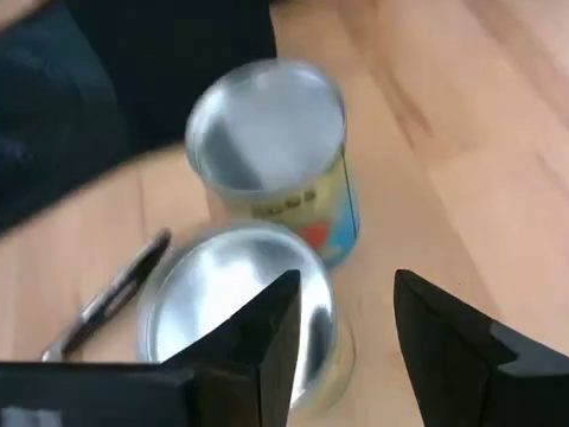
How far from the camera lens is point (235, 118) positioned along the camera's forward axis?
167 millimetres

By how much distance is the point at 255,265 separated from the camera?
137 mm

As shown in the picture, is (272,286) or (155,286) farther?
(155,286)

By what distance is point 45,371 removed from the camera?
0.120 feet

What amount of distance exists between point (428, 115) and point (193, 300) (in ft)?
0.672

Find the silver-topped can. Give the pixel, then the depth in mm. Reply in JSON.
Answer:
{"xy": [208, 285], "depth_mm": 138}

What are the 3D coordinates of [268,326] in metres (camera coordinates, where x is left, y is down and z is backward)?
(0.003, 0.021, -0.071)

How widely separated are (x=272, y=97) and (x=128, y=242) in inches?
6.20

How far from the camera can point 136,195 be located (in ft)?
0.933

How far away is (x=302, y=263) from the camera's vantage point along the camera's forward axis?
0.430ft

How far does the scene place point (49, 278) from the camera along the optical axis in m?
0.268

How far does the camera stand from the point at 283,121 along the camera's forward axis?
0.527 ft

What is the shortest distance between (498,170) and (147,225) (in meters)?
0.233

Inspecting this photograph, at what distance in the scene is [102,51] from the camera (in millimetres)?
295

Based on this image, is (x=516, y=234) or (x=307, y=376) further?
(x=516, y=234)

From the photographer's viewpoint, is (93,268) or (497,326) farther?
(93,268)

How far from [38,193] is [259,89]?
213 millimetres

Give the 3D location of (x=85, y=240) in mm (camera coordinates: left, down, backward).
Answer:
(138, 19, -276)
